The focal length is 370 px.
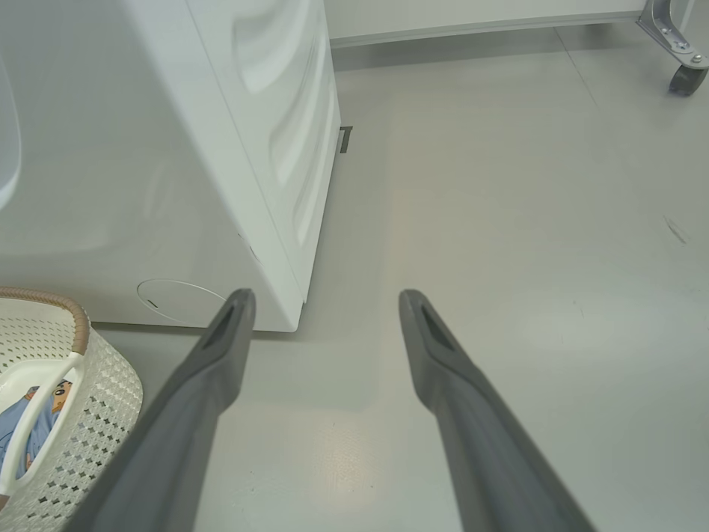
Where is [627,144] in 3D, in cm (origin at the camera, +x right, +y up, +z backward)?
(44.0, 19.5, -65.2)

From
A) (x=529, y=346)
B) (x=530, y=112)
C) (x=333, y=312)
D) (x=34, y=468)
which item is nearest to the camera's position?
(x=34, y=468)

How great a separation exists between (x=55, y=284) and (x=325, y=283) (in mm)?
337

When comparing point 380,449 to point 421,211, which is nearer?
point 380,449

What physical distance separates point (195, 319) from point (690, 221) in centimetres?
66.6

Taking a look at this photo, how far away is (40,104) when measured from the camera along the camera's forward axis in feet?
0.687

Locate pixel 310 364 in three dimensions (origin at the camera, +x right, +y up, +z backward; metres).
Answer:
(-0.056, -0.123, -0.444)

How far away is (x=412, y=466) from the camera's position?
0.360 metres

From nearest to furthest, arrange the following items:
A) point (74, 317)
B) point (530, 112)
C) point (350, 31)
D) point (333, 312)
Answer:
point (74, 317) → point (333, 312) → point (530, 112) → point (350, 31)

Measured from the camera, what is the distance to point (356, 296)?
0.505 meters

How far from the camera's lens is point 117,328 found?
500 millimetres

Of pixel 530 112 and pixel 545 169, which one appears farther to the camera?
pixel 530 112

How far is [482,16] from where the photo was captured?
0.836m

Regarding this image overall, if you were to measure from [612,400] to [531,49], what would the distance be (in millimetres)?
843

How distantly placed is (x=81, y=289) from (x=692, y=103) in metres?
1.017

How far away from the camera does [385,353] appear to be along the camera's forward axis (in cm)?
44.4

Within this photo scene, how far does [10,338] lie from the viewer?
1.426ft

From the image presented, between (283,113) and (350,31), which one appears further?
(350,31)

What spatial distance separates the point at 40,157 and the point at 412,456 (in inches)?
16.31

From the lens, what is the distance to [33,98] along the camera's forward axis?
0.207 metres

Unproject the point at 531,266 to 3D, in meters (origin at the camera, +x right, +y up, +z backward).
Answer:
(0.229, -0.002, -0.509)

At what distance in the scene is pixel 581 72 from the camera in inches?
32.42

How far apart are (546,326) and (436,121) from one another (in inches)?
19.01
